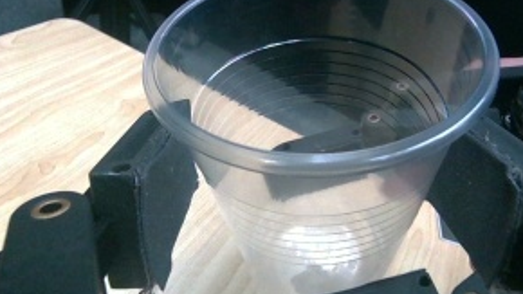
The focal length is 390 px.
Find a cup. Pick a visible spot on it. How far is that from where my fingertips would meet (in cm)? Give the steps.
Where the fingertips would meet: at (307, 143), depth ≈ 11.4 cm
Cup: at (329, 62), depth ≈ 13.8 cm
Ahead = object depth − fingertip depth = 13.8 − 11.4 = 2.4 cm
Right of the fingertips ≈ 1.0 cm
Down from the fingertips ≈ -2.7 cm
Straight-line distance = √(ahead² + right² + down²) = √(2.4² + 1.0² + (-2.7)²) = 3.7 cm
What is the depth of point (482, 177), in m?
0.084
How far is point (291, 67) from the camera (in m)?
0.141
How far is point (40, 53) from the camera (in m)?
0.424
